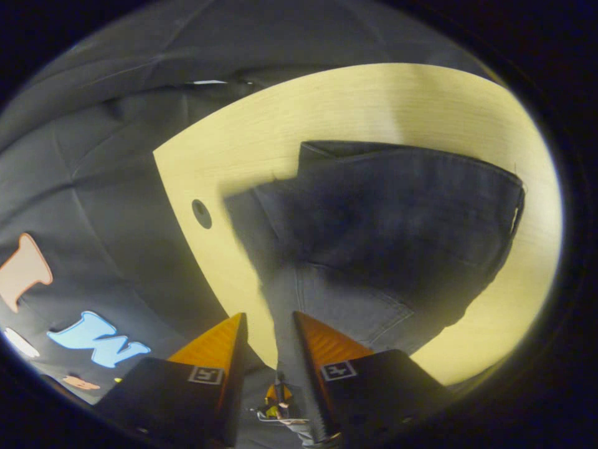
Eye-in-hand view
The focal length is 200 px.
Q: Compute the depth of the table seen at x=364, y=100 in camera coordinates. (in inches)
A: 4.2 inches
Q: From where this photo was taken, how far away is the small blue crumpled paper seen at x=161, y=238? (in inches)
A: I can't answer that: there isn't a small blue crumpled paper in the photo.
